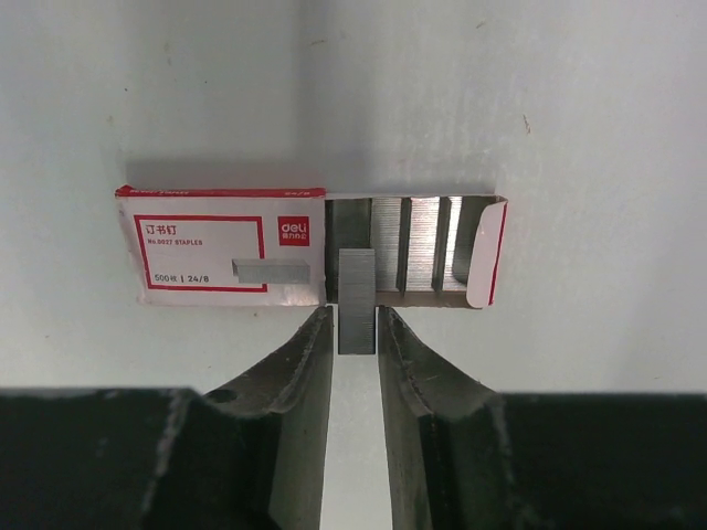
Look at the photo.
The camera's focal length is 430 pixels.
Input: Please check if the fingers are aligned to the grey staple strip located at x=357, y=262 within 0.04 meters. True or false?
Output: true
Input: what depth is the grey staple strip located at x=357, y=262 at
Tell me briefly.
Output: 0.143 meters, roughly.
